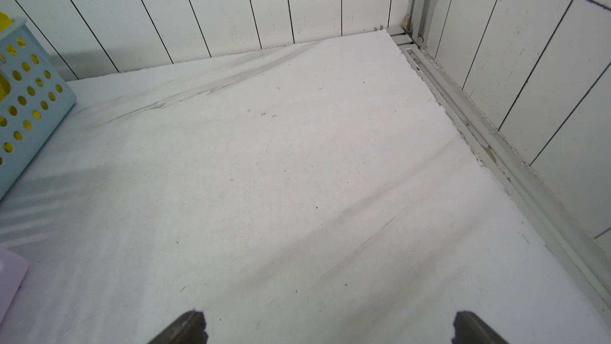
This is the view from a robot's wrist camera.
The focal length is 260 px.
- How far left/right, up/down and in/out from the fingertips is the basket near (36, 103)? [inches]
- left by 11.7 in, up by 1.4 in, forward by 7.8 in
